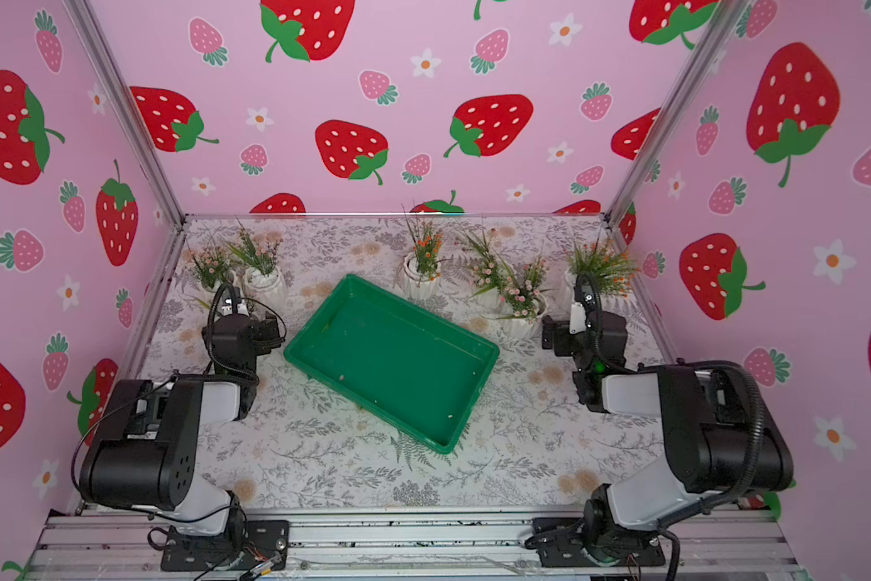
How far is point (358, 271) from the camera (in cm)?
112.8
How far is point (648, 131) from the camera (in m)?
1.076
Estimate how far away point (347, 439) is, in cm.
86.8
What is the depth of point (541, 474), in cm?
82.7
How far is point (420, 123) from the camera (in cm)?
106.2
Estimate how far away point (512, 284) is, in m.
0.991
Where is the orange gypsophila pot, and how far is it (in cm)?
(421, 269), 104.3 cm
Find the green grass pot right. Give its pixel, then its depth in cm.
(605, 267), 96.2 cm
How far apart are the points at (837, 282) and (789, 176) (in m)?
0.185
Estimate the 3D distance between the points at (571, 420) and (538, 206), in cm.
59.6
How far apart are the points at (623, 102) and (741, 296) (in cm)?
47.3
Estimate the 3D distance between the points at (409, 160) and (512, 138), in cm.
24.9
